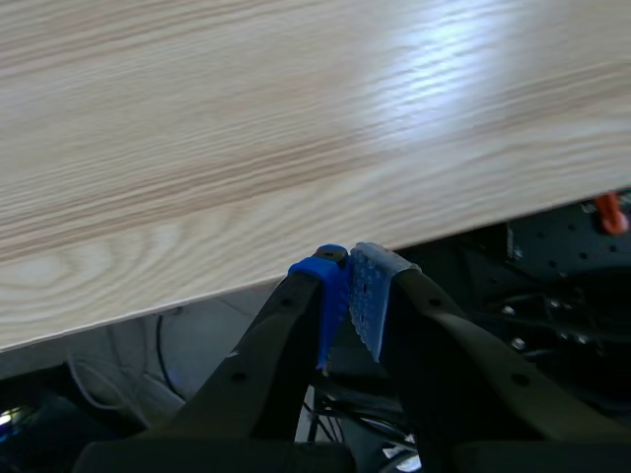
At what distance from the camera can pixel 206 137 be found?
0.171 metres

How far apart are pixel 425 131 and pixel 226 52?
3.83 inches

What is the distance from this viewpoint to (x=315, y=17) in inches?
6.97

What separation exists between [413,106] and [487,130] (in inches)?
1.31

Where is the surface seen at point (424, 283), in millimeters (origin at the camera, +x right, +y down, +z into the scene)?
(27, 10, 98)

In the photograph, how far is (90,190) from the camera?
17.0 centimetres

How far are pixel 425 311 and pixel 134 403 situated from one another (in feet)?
3.092

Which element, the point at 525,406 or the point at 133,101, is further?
the point at 133,101

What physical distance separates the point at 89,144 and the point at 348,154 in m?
0.117

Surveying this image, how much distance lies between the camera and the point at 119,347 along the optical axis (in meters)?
0.872

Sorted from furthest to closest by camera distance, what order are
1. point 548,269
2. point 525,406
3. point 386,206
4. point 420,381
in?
point 548,269, point 386,206, point 420,381, point 525,406

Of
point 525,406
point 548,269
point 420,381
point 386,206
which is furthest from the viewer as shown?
point 548,269

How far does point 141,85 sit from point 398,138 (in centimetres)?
11.9

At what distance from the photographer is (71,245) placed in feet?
0.547

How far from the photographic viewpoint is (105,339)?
87.6 centimetres

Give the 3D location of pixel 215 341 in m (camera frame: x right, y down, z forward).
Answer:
(-0.229, 0.217, 0.866)

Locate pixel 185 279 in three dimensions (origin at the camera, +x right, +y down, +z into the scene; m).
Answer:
(-0.056, 0.015, 0.163)

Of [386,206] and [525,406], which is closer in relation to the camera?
[525,406]

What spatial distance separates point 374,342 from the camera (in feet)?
0.382

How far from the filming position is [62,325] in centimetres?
16.2

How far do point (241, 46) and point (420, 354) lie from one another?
15.7cm

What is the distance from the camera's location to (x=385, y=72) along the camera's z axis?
17.2 cm

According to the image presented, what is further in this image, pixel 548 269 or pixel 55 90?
pixel 548 269
